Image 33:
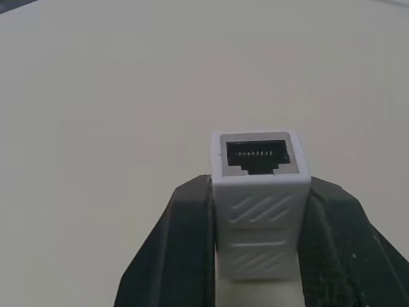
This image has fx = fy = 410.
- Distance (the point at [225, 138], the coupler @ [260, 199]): 0.6 in
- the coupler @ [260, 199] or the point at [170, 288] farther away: The coupler @ [260, 199]
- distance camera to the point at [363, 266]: 2.4 in
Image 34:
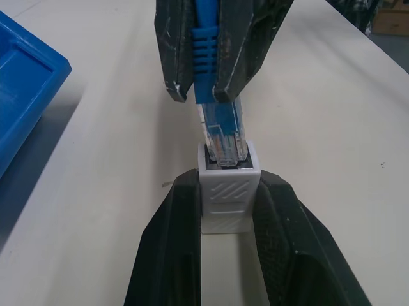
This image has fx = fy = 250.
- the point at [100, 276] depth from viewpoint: 3.6 in
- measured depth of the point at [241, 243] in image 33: 3.7 in
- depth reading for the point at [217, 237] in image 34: 3.9 in
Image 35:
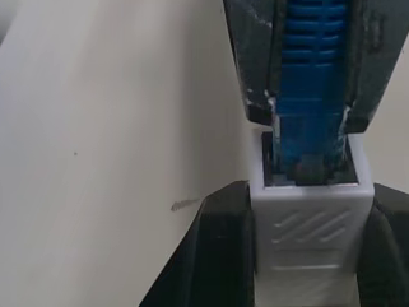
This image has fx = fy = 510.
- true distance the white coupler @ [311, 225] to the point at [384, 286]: 0.6 in
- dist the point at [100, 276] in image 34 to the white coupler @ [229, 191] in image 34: 2.3 in
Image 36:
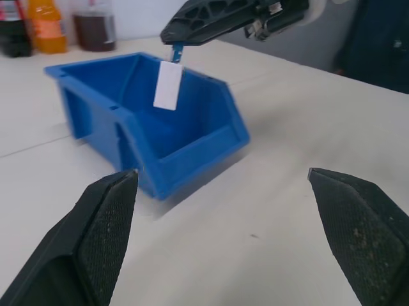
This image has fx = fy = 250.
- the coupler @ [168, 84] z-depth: 7.5 in
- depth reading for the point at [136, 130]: 7.1 in
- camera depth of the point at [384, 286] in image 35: 2.8 in
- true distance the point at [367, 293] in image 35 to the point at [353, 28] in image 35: 1.7 in
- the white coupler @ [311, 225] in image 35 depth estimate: 3.2 in
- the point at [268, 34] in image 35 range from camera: 2.5 in
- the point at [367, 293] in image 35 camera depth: 3.1 in
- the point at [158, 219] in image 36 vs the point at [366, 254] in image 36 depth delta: 5.6 in
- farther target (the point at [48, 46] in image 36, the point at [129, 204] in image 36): The point at [48, 46] in image 36
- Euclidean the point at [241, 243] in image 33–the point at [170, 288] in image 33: 1.4 in
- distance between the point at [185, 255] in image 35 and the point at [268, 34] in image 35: 1.3 in
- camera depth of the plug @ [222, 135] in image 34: 3.0 in
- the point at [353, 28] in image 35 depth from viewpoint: 2.4 in
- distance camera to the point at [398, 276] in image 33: 2.4 in
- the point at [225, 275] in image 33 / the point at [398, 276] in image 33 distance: 1.9 in
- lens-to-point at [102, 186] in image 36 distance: 3.0 in
